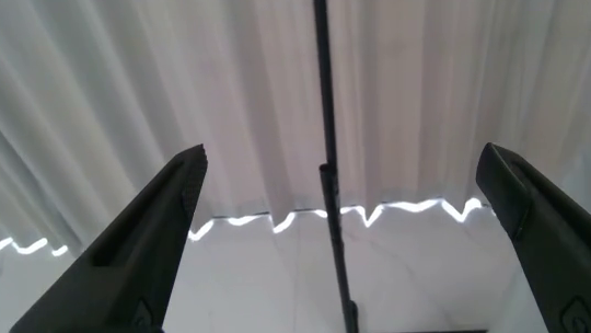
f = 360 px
Q: need distance the spot at pixel x=263, y=184 to the spot at pixel x=257, y=69
A. 0.81 metres
B. 0.45 metres
A: B
Q: Using depth, how far is the spot at pixel x=405, y=94 from the spot at pixel x=95, y=12?
A. 0.21 metres
B. 1.00 metres
C. 0.46 metres
D. 0.10 metres
A: B
Q: 0.72 metres: is the spot at pixel x=95, y=12 farther than that from the camera?
A. No
B. Yes
A: B
Q: how far between the spot at pixel x=308, y=307 and the spot at pixel x=228, y=173
A. 0.94 metres
B. 0.22 metres
C. 0.58 metres
D. 0.36 metres
A: C
Q: Let me know the depth of the spot at pixel x=257, y=69.
A. 1.18 metres
B. 0.76 metres
C. 0.48 metres
A: A
Q: Depth of the spot at pixel x=405, y=94 from the viewer?
A. 2.06 metres
B. 3.47 metres
C. 1.22 metres
D. 0.73 metres
A: C
Q: What's the z-distance of the spot at pixel x=263, y=184 from the camera?
A. 4.77 metres
B. 8.76 metres
C. 2.60 metres
D. 1.41 metres
A: D
